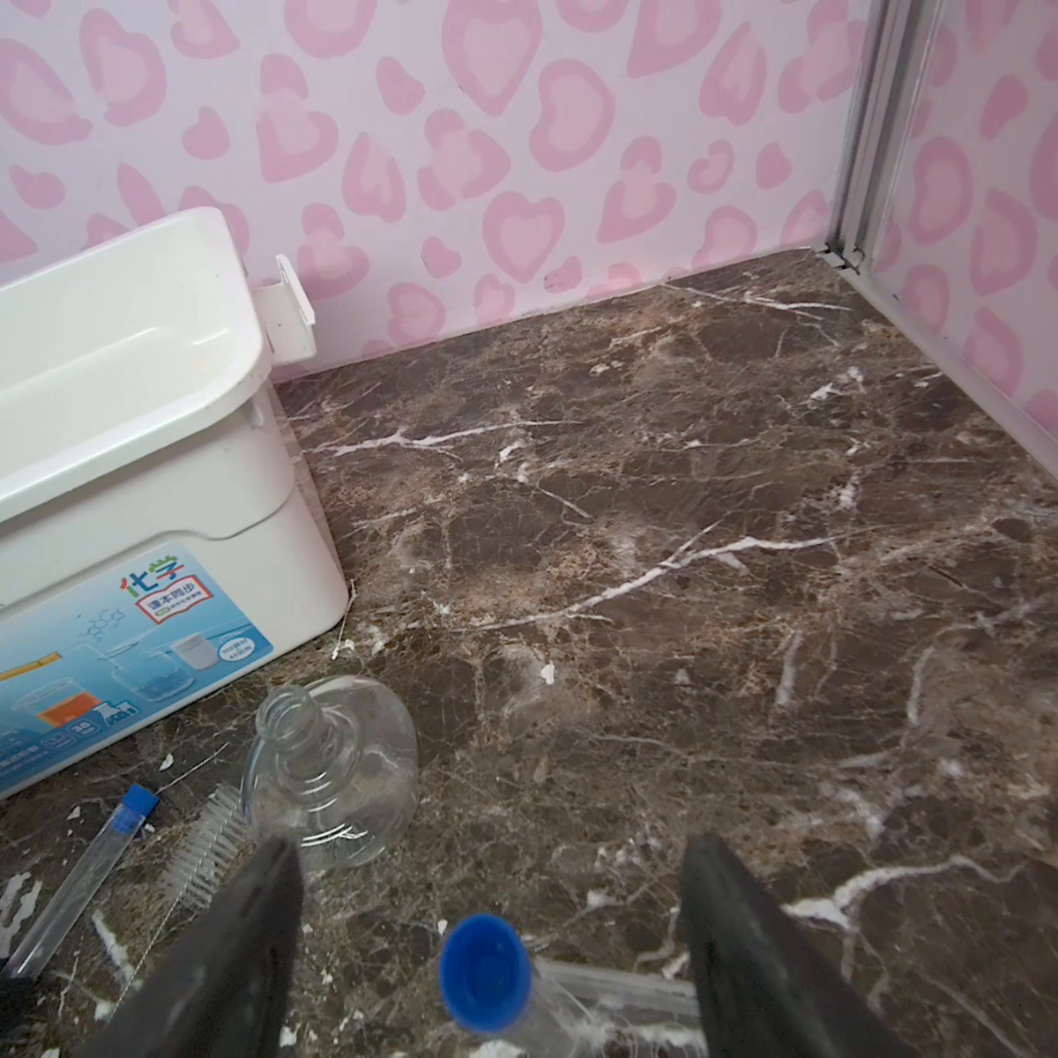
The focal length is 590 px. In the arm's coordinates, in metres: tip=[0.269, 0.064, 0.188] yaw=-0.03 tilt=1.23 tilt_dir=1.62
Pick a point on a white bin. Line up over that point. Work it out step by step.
White bin: pixel (11, 587)
Where the gripper would land: (589, 1013)
Offset right in the image ≈ -0.209 m
Offset up in the image ≈ 0.126 m
Image right, in the arm's axes = (cos(yaw), sin(yaw)) = (cos(-0.03), sin(-0.03)) = (1.000, -0.030)
Image up, in the arm's axes = (-sin(yaw), cos(yaw)) = (0.030, 1.000)
Move = offset right * image right + offset up * image up = -0.209 * (1.000, -0.030) + 0.126 * (0.030, 1.000) = (-0.205, 0.132) m
Target = tip + move = (0.269, 0.064) + (-0.205, 0.132) = (0.064, 0.196) m
Distance to move = sqrt((-0.205)^2 + 0.132^2) = 0.244 m
Lined up already (within 0.02 m)? 0.244 >= 0.02, so no
